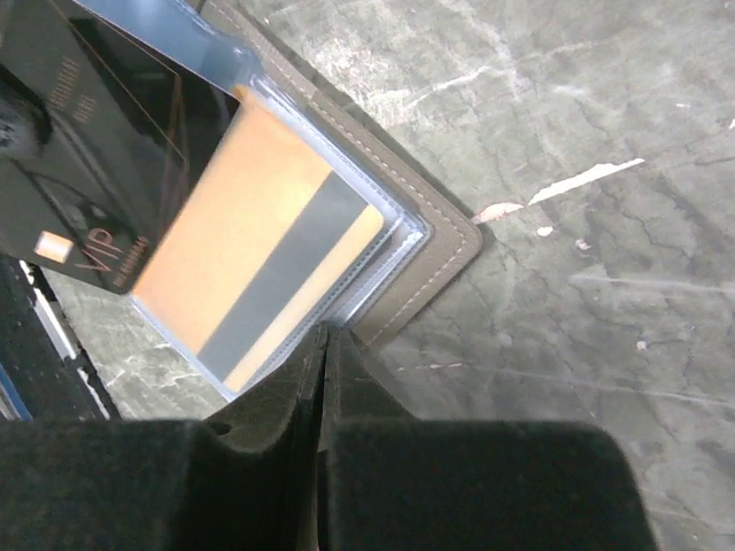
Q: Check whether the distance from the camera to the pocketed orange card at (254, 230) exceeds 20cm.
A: nope
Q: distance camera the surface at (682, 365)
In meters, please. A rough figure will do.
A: 0.12m
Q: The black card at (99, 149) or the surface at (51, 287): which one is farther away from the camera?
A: the surface at (51, 287)
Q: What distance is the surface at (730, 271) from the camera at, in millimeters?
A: 111mm
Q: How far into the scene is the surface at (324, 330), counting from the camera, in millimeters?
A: 137mm
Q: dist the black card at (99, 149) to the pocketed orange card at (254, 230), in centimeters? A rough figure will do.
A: 5cm
